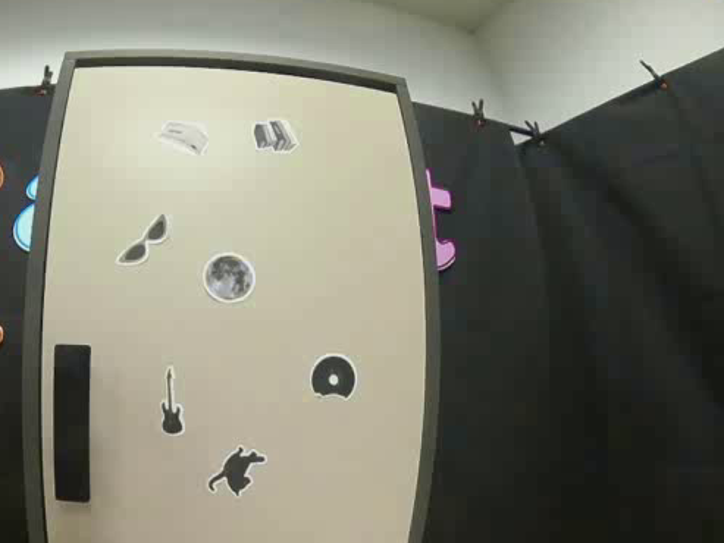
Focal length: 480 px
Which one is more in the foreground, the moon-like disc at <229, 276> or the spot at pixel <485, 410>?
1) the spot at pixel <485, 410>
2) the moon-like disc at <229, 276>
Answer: 2
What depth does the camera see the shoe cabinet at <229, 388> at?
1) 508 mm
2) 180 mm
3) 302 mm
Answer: 3
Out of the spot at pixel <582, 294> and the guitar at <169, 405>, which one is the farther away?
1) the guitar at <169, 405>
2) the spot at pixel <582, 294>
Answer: 2
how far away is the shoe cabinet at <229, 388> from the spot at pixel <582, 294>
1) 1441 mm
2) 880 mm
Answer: 2
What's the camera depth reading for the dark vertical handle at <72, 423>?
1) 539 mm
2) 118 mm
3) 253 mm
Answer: 3
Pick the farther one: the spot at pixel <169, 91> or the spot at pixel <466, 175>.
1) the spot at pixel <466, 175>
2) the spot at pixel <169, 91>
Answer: 1
